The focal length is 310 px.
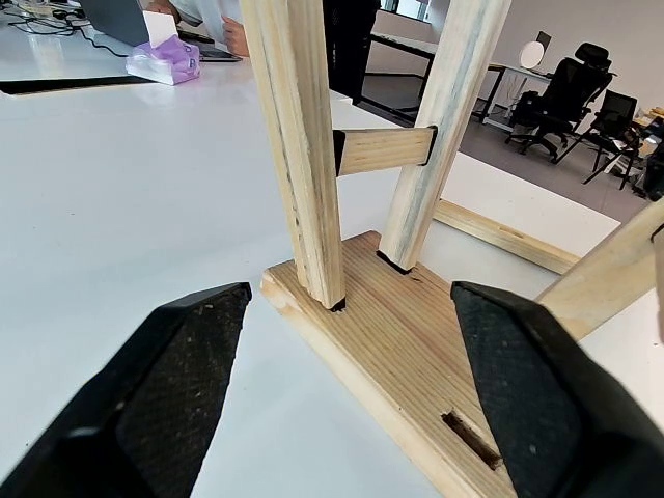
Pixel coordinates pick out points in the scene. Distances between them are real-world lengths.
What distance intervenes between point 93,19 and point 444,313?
109.1 centimetres

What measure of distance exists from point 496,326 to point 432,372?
139 millimetres

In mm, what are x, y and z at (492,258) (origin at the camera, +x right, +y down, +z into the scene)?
(179, -13, 377)

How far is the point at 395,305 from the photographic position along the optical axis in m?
0.243

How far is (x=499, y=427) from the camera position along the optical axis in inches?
2.79

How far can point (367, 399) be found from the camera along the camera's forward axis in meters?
0.193

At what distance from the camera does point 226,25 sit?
93.5 cm

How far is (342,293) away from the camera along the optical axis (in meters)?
0.221

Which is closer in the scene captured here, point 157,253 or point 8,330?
point 8,330

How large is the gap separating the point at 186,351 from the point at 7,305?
23.3 cm

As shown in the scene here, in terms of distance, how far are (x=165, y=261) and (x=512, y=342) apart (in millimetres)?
270

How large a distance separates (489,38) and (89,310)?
0.305 meters

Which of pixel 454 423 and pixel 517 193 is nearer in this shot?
pixel 454 423

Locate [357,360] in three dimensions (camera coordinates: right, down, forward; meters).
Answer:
(0.009, 0.057, 0.195)

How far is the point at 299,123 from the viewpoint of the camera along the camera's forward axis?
14.0cm

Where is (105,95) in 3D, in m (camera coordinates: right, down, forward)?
(-0.385, -0.282, 0.510)

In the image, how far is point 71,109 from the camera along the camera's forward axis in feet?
1.461

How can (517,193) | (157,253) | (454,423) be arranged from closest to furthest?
1. (454,423)
2. (157,253)
3. (517,193)

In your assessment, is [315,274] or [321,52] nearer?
[321,52]

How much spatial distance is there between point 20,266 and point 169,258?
9.8 cm

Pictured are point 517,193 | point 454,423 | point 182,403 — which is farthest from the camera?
point 517,193

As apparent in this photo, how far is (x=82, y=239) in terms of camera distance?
26.3 centimetres

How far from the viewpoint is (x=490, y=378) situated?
75 millimetres
